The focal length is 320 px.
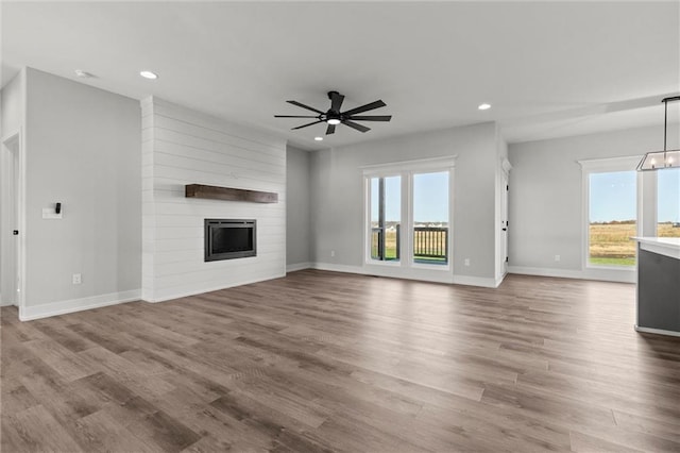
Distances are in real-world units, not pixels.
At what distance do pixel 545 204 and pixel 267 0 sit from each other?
6.56 m

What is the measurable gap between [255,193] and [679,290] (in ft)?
18.4

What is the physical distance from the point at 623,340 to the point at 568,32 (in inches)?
112

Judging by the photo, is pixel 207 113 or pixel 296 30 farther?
pixel 207 113

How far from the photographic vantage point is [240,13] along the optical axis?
2.60 metres

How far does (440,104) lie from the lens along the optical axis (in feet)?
15.3

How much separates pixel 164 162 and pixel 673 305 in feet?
20.4

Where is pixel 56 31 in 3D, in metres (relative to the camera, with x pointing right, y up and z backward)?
(-2.57, 1.77, -2.87)

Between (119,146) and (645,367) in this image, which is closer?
(645,367)

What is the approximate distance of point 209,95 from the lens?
4.33 meters

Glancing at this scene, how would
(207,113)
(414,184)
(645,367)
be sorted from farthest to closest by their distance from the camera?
(414,184) → (207,113) → (645,367)

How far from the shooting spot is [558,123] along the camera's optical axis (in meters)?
5.52

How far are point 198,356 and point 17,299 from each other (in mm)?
3558

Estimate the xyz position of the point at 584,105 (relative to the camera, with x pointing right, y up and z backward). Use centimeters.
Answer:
(357, 176, -460)

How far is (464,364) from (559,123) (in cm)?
509

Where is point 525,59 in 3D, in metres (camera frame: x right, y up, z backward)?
(1.94, 1.75, -3.30)

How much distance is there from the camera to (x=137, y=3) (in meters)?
2.49

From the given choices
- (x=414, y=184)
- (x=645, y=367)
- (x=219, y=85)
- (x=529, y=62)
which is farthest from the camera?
(x=414, y=184)

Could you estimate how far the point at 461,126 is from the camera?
568cm

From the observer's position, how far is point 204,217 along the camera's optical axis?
5051 mm

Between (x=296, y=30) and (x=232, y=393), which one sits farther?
(x=296, y=30)

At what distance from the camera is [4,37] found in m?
2.98

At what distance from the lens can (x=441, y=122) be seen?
5.52 m
